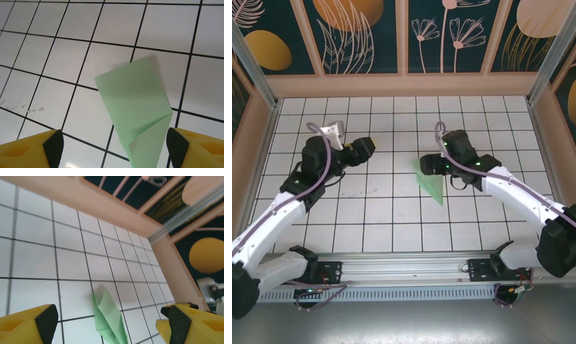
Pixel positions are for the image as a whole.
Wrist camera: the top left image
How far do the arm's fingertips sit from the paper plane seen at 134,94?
16.2 centimeters
